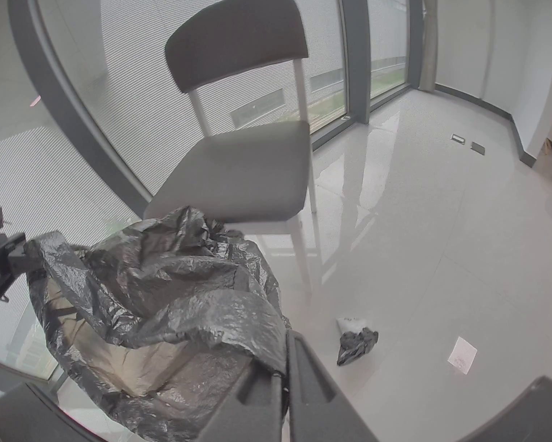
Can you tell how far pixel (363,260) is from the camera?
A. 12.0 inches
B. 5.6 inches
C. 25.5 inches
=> C
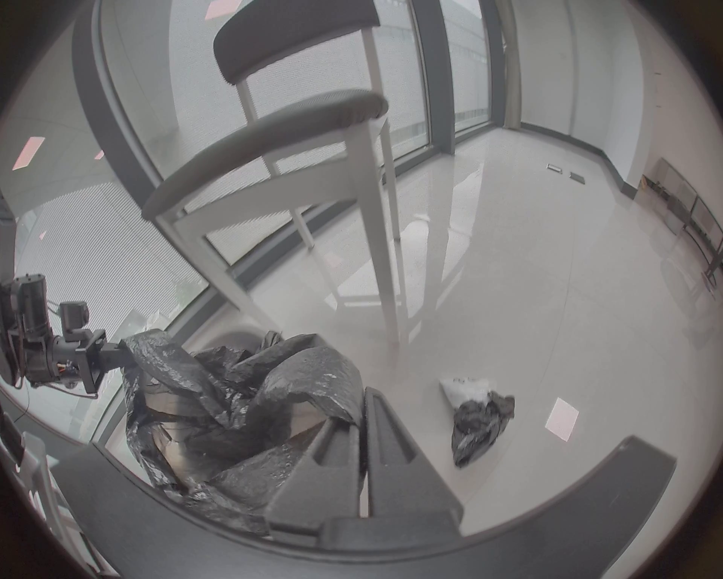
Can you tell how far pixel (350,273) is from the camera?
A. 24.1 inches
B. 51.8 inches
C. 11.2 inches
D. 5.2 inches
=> A
